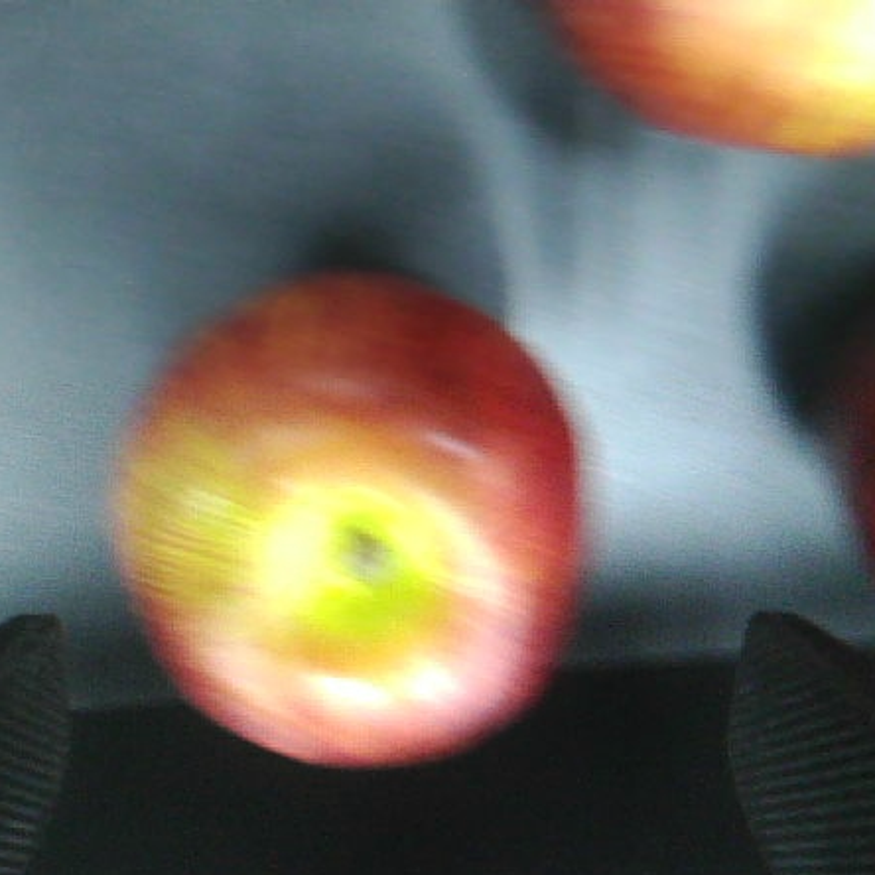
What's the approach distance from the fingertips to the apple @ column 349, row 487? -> around 0.014 metres
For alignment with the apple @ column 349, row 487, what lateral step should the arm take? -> left 0.007 metres
